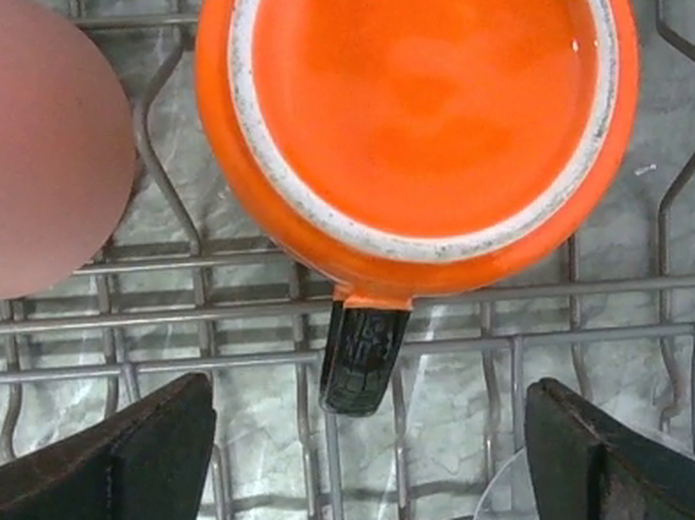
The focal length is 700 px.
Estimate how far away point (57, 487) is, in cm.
8.3
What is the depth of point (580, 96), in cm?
12.5
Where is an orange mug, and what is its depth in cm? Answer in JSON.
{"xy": [414, 64], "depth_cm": 12.2}
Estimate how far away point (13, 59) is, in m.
0.144
